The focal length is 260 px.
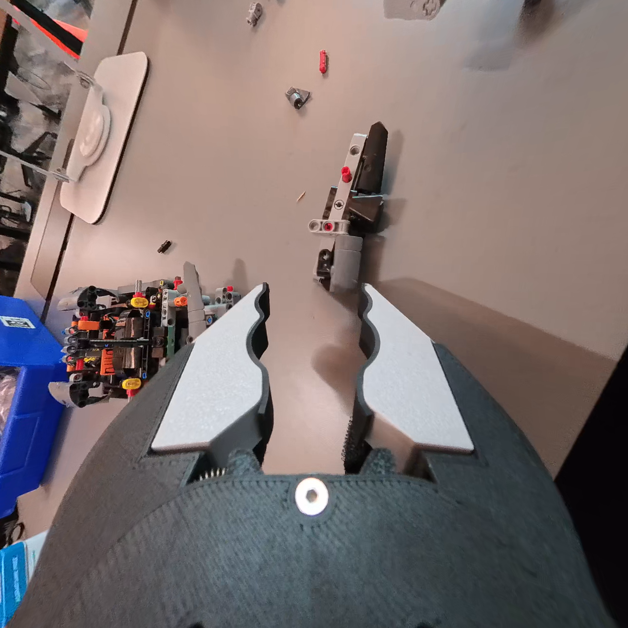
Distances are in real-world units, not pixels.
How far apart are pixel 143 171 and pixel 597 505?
44.6 centimetres

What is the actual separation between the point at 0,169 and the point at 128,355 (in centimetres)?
404.2

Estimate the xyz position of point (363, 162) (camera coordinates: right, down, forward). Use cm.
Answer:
(2.9, -8.9, 15.4)

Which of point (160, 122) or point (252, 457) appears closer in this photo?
point (252, 457)

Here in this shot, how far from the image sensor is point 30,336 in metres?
0.358

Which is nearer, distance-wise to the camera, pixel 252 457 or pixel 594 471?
pixel 252 457

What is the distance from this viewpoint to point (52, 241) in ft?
1.415

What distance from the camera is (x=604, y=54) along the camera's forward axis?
11.8cm

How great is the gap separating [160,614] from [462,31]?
0.834ft

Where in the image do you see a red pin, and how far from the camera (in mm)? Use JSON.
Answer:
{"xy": [322, 61], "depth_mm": 189}

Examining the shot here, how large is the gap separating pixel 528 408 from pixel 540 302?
0.049 metres

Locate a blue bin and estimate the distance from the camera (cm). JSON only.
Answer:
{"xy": [20, 391], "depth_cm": 29.3}

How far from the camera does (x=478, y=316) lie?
13.2 centimetres

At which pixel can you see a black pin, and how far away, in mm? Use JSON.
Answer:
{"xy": [164, 247], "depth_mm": 265}

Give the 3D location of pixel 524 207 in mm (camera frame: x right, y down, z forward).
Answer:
(102, -51, 127)

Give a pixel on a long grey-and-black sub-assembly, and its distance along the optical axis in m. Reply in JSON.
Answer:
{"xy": [350, 210], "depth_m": 0.148}

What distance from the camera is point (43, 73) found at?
3.069m

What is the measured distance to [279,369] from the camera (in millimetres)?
188

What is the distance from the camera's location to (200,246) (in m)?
0.244

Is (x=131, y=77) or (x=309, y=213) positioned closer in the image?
(x=309, y=213)

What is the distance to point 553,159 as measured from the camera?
124 millimetres

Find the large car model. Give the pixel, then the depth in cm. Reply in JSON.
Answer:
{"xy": [129, 340], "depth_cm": 19.7}
